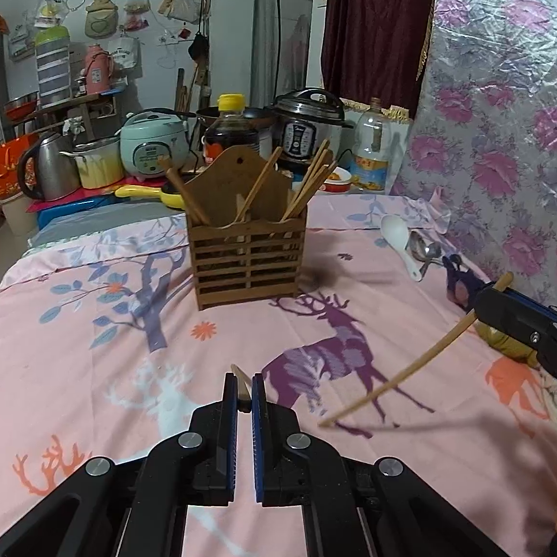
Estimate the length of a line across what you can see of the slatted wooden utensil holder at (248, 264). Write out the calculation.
Real size ≈ 14.4 cm
Edges: (187, 232), (306, 215)
Size in pixels = √((306 − 187)² + (232 − 215)²) = 120 px
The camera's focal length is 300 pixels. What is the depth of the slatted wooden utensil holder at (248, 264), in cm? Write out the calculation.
Depth = focal length × real size / size in pixels = 300 × 14.4 / 120 = 36.0 cm
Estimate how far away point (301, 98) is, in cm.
80.6
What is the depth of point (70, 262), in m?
0.487
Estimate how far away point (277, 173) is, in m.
0.361
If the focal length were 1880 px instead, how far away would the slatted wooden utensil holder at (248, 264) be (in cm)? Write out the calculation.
Depth = focal length × real size / size in pixels = 1880 × 14.4 / 120 = 225.6 cm
